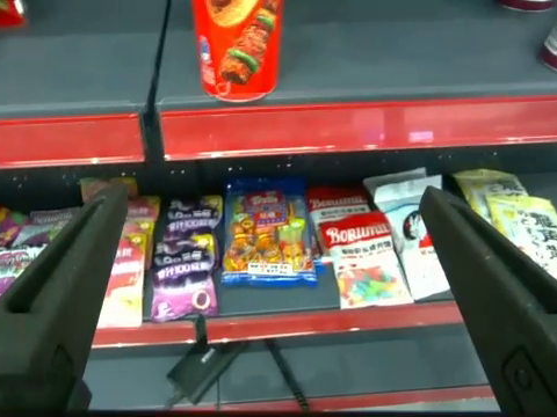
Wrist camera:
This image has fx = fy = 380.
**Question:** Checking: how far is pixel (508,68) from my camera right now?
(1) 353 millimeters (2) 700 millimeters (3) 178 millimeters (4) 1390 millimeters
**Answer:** 1

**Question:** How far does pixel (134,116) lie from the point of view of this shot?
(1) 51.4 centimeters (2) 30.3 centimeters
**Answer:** 2

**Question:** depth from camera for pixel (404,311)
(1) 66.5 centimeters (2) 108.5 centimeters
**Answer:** 1

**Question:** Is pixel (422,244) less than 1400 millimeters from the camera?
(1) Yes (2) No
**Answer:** 1

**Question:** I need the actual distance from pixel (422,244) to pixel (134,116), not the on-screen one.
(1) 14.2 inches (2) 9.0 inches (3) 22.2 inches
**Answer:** 3

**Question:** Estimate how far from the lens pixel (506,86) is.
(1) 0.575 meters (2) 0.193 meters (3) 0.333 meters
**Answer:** 3

